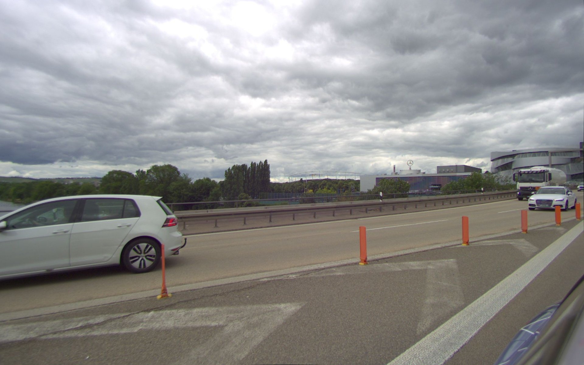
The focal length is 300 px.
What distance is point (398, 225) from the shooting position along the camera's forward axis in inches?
457

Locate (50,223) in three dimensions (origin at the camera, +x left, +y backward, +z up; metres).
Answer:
(3.91, -4.98, -0.71)

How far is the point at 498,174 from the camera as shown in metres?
58.9

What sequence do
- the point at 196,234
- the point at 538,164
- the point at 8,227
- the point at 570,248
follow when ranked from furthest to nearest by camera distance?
1. the point at 538,164
2. the point at 196,234
3. the point at 570,248
4. the point at 8,227

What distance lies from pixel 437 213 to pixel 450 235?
9.31 m

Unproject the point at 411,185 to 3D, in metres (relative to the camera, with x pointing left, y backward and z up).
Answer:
(-31.27, -76.20, -1.61)

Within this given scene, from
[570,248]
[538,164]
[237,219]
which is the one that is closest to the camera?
[570,248]

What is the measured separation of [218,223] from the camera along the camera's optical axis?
1380 cm

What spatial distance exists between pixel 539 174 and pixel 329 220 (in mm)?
27618

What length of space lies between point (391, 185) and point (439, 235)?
229 feet

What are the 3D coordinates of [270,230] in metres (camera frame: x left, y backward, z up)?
(0.70, -11.81, -1.93)

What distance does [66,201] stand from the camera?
5234mm

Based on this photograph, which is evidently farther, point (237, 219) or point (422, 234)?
point (237, 219)

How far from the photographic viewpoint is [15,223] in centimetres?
501

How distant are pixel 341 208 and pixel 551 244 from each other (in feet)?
31.7

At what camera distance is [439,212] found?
698 inches

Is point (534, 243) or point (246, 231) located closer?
point (534, 243)

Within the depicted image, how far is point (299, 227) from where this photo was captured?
1227cm

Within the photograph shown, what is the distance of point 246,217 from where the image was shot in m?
14.9

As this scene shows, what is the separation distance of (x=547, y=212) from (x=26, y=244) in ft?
68.3

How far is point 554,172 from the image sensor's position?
28158mm

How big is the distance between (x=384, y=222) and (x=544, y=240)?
5.97 m
